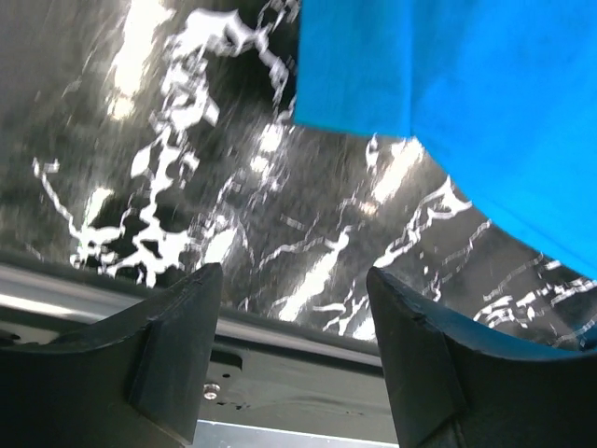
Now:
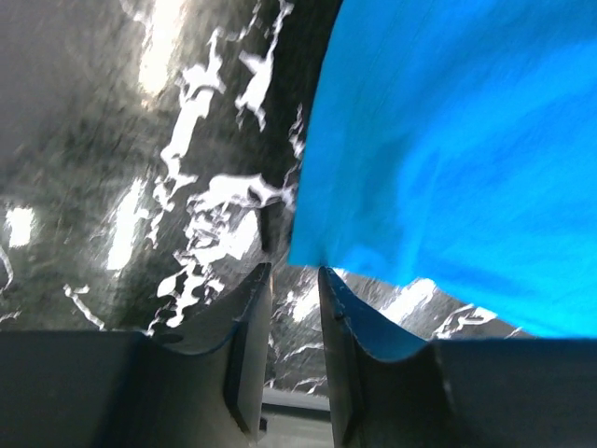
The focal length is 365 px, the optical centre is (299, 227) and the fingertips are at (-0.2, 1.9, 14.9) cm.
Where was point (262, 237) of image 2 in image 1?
[237, 95]
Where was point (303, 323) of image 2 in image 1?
[278, 215]
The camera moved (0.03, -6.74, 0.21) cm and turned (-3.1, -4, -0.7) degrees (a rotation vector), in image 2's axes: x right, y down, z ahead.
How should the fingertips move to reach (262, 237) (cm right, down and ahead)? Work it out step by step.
In image 1: (237, 95)
Lens distortion: small
Without the rotation = (237, 95) rotated by (3.1, 4, 0.7) degrees = (264, 73)
Shift in y = 73 - 237 = -164 px
Pixels from centre = 73 - 227 = -154 px
Depth = (focal length * move down - pixels from centre * move ahead) / shift = (365 * (-6.74) - (-154) * 0.21) / (-164) = (-2460.1 - (-32.34)) / (-164) = -2427.76 / (-164) = 14.8 cm
Right of the camera = (x - centre x) * depth / focal length = (262 - 299) * 14.8 / 365 = -1.5 cm
Down from the camera = (y - centre y) * depth / focal length = (237 - 227) * 14.8 / 365 = 0.4 cm
From the fingertips = (right, down, depth) - fingertips = (-1.5, 0.4, 14.8) - (-0.2, 1.9, 14.9) = (-1.3, -1.5, -0.1) cm
Between the fingers? maybe
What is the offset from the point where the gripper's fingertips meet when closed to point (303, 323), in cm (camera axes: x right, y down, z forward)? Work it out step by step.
In image 1: (278, 215)
Lens distortion: small
Without the rotation = (278, 215) rotated by (3.1, 4, 0.7) degrees = (304, 195)
Shift in y = 195 - 323 = -128 px
Pixels from centre = 195 - 227 = -32 px
Depth = (focal length * move down - pixels from centre * move ahead) / shift = (365 * (-6.74) - (-32) * 0.21) / (-128) = (-2460.1 - (-6.72)) / (-128) = -2453.38 / (-128) = 19.2 cm
Right of the camera = (x - centre x) * depth / focal length = (303 - 299) * 19.2 / 365 = 0.2 cm
Down from the camera = (y - centre y) * depth / focal length = (323 - 227) * 19.2 / 365 = 5.0 cm
From the fingertips = (right, down, depth) - fingertips = (0.2, 5.0, 19.2) - (-0.2, 1.9, 14.9) = (0.4, 3.1, 4.3) cm
Between the fingers? no
